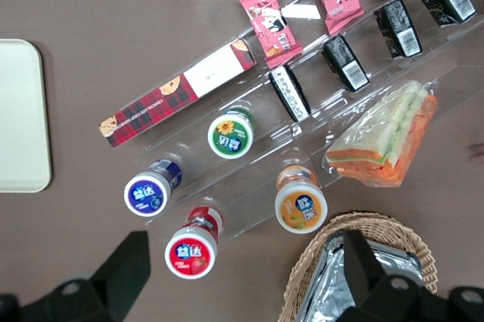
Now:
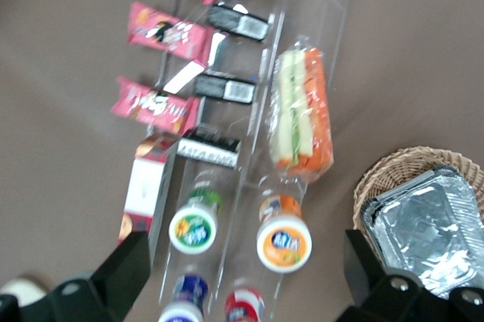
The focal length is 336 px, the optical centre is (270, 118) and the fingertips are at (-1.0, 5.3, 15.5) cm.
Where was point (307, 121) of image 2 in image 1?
[403, 141]
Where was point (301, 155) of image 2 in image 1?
[387, 162]
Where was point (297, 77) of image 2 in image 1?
[414, 106]
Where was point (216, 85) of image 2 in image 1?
[345, 55]
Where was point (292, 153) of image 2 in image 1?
[383, 154]
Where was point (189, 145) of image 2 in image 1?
[284, 76]
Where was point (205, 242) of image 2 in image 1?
[230, 153]
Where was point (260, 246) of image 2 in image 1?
[283, 195]
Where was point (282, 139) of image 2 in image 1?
[383, 138]
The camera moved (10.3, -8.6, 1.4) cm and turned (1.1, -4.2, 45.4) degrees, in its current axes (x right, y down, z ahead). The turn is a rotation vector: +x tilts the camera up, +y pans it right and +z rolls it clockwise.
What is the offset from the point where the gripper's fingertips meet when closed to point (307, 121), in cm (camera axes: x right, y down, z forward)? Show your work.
Same point in image 1: (403, 141)
Lens distortion: small
Without the rotation = (403, 141) rotated by (-1.1, 4.2, -45.4) degrees = (408, 34)
Disparity in x = 408 - 307 = 101 px
Pixels from centre = 408 - 270 = 138 px
Depth = (focal length * move right - pixels from centre * move ahead) / disparity = (336 * 10.3 - 138 * 1.4) / 101 = (3460.8 - 193.2) / 101 = 3267.6 / 101 = 32.4 cm
Right of the camera = (x - centre x) * depth / focal length = (307 - 270) * 32.4 / 336 = 3.6 cm
Down from the camera = (y - centre y) * depth / focal length = (121 - 118) * 32.4 / 336 = 0.3 cm
From the fingertips = (right, down, depth) - fingertips = (3.6, 0.3, 32.4) - (-1.0, 5.3, 15.5) = (4.6, -5.0, 16.9) cm
Between the fingers? no
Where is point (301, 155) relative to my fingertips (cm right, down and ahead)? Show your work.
Same point in image 1: (387, 162)
Lens distortion: small
Without the rotation = (387, 162) rotated by (-1.1, 4.2, -45.4) degrees = (412, 60)
Disparity in x = 412 - 301 = 111 px
Pixels from centre = 412 - 270 = 142 px
Depth = (focal length * move right - pixels from centre * move ahead) / disparity = (336 * 10.3 - 142 * 1.4) / 111 = (3460.8 - 198.8) / 111 = 3262 / 111 = 29.4 cm
Right of the camera = (x - centre x) * depth / focal length = (301 - 270) * 29.4 / 336 = 2.7 cm
Down from the camera = (y - centre y) * depth / focal length = (155 - 118) * 29.4 / 336 = 3.2 cm
From the fingertips = (right, down, depth) - fingertips = (2.7, 3.2, 29.4) - (-1.0, 5.3, 15.5) = (3.7, -2.1, 13.9) cm
Between the fingers? no
